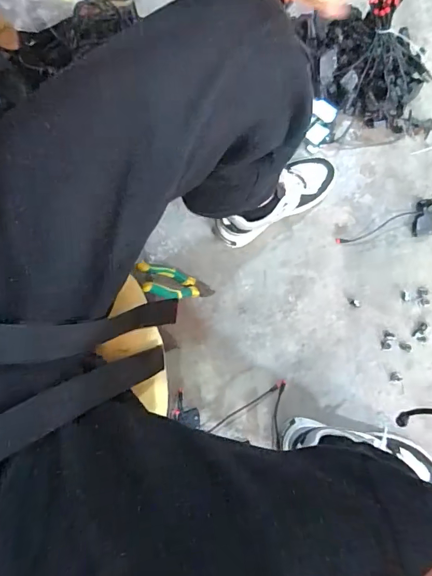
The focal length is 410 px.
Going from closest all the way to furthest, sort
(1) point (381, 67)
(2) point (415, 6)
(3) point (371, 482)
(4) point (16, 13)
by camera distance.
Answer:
(3) point (371, 482) → (4) point (16, 13) → (1) point (381, 67) → (2) point (415, 6)

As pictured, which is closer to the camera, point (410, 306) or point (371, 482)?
point (371, 482)

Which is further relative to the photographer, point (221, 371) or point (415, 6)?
point (415, 6)

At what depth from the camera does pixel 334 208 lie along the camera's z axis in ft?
2.756

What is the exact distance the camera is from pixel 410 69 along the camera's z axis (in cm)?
83.6

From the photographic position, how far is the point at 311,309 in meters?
0.817

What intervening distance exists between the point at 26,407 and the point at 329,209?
0.683 meters

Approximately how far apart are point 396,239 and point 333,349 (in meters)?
0.266

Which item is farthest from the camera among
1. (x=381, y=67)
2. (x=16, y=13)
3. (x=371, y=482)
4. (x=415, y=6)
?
(x=415, y=6)

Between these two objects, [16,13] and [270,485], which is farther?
[16,13]

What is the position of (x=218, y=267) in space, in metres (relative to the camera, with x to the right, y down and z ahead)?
(0.007, -0.045, 0.836)

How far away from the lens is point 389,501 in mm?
309

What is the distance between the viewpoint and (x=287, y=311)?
0.815 metres

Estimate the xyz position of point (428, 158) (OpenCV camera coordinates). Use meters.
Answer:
(0.461, -0.281, 0.850)

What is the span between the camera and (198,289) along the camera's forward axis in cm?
77.2

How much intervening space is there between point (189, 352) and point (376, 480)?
1.698ft

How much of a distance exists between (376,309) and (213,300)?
326 millimetres

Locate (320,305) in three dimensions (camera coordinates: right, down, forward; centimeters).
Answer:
(21.1, 3.3, 81.9)

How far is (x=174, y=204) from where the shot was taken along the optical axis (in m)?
0.840

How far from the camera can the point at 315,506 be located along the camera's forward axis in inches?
12.50

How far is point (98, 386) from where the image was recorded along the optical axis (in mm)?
403

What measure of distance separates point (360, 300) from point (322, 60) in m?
0.503

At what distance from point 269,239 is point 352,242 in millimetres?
176
